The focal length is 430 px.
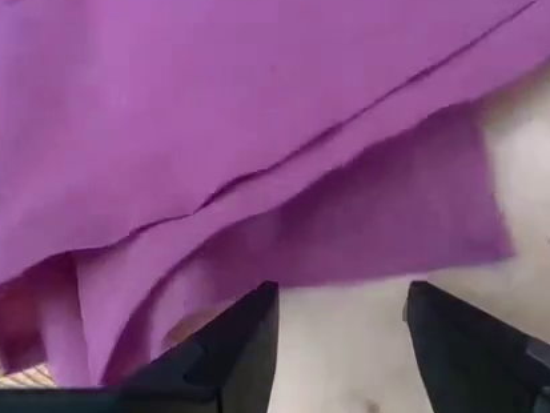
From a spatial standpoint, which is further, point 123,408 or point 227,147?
point 227,147

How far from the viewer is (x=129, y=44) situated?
153mm

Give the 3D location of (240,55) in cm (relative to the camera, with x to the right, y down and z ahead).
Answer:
(-1.0, -4.5, 13.1)

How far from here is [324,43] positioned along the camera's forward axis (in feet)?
0.387

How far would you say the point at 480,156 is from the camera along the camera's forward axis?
100 millimetres

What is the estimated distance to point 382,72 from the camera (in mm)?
109

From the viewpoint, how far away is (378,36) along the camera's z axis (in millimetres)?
111

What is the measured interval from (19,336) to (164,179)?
0.276 ft

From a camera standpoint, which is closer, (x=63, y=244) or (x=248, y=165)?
(x=248, y=165)

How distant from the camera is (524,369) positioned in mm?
59

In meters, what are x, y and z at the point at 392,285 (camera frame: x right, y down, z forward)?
(0.031, 0.021, 0.110)

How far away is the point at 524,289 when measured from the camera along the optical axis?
9.3 cm

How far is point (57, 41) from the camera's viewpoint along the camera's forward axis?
0.166m

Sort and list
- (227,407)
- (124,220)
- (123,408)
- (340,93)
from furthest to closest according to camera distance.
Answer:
(124,220), (340,93), (227,407), (123,408)

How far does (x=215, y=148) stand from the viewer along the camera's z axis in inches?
5.18

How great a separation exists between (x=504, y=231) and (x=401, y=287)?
0.028 metres

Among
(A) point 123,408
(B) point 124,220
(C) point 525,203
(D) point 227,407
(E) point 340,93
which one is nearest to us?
(A) point 123,408

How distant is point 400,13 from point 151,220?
9.3cm

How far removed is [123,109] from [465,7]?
11.0 centimetres

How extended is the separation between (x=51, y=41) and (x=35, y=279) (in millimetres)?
88

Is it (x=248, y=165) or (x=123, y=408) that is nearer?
(x=123, y=408)

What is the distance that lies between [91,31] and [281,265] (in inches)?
4.45

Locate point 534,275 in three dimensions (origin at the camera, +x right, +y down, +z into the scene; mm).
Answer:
(58, 15, 92)
